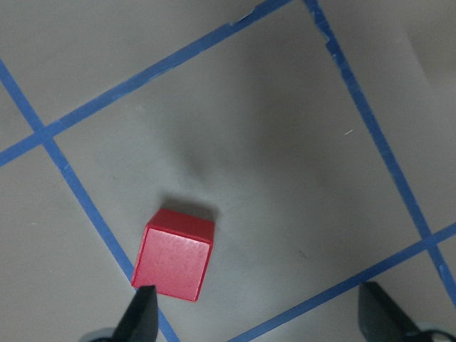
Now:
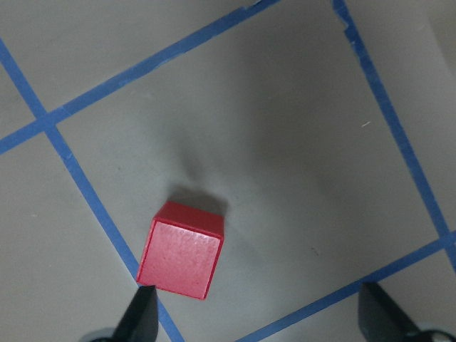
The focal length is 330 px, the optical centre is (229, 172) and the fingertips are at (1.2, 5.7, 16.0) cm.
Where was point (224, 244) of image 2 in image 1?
[214, 248]
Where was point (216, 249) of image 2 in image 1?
[206, 253]
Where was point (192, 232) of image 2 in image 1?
[183, 238]
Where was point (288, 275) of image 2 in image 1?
[278, 277]
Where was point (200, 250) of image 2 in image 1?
[191, 255]
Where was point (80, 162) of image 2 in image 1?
[76, 172]
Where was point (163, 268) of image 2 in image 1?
[156, 273]
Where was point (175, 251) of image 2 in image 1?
[167, 256]
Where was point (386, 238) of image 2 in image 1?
[371, 240]
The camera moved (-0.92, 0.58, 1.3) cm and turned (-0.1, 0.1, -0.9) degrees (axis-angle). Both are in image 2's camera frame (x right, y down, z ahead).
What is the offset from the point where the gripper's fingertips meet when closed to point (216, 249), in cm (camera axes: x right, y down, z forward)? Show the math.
In image 1: (206, 253)
Lens distortion: small
Without the rotation = (206, 253) rotated by (0.1, -0.1, 0.9) degrees = (204, 252)
Disparity in x = 204 − 216 = -12 px
Pixels from centre = 204 − 229 = -25 px
Depth = (focal length × move right − pixels from centre × move ahead) / disparity = (330 × (-0.92) − (-25) × 1.3) / (-12) = (-303.6 − (-32.5)) / (-12) = -271.1 / (-12) = 22.6 cm
Right of the camera = (x − centre x) × depth / focal length = (216 − 229) × 22.6 / 330 = -0.9 cm
Down from the camera = (y − centre y) × depth / focal length = (249 − 172) × 22.6 / 330 = 5.3 cm
From the fingertips = (right, down, depth) − fingertips = (-0.9, 5.3, 22.6) − (1.2, 5.7, 16.0) = (-2.1, -0.4, 6.6) cm
Would closing now pinch that exact spot? no
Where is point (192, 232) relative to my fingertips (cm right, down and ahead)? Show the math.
In image 1: (183, 238)
Lens distortion: small
Without the rotation = (183, 238) rotated by (0.1, -0.1, 0.9) degrees = (181, 237)
Disparity in x = 181 − 192 = -11 px
Pixels from centre = 181 − 229 = -48 px
Depth = (focal length × move right − pixels from centre × move ahead) / disparity = (330 × (-0.92) − (-48) × 1.3) / (-11) = (-303.6 − (-62.4)) / (-11) = -241.2 / (-11) = 21.9 cm
Right of the camera = (x − centre x) × depth / focal length = (192 − 229) × 21.9 / 330 = -2.5 cm
Down from the camera = (y − centre y) × depth / focal length = (232 − 172) × 21.9 / 330 = 4.0 cm
From the fingertips = (right, down, depth) − fingertips = (-2.5, 4.0, 21.9) − (1.2, 5.7, 16.0) = (-3.7, -1.7, 5.9) cm
Would closing now pinch that exact spot? no
